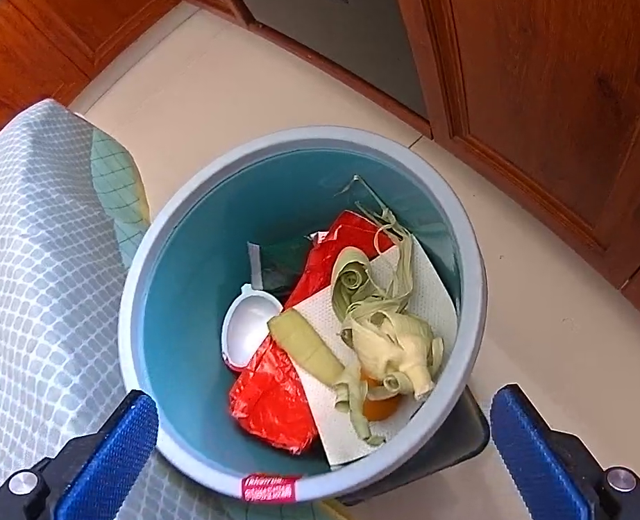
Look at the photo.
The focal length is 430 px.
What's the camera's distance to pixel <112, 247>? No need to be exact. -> Looks like 372 mm.
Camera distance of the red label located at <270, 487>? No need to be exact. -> The camera is 192 mm from the red label located at <270, 487>.
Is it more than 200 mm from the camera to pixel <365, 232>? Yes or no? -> yes
